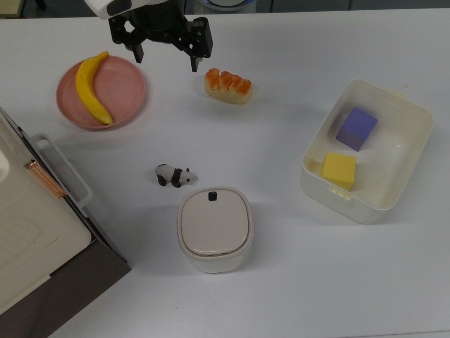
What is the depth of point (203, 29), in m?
0.610
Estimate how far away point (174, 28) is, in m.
0.604
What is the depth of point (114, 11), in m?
0.509
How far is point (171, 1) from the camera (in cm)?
54.6
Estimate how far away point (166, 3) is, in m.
0.542
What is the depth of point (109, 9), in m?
0.502
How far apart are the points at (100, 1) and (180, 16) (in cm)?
12.5
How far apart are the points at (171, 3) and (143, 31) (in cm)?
8.1
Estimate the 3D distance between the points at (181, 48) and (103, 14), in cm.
14.8
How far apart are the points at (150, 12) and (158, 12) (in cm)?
1.1
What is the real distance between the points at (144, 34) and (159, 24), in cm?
5.7
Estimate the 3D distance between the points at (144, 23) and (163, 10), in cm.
3.5
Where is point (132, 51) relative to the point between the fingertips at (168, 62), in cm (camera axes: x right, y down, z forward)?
-5.2, -1.2, -2.2
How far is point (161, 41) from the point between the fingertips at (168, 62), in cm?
6.6
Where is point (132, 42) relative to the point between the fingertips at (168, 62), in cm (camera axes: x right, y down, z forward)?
-4.2, -1.7, -5.3
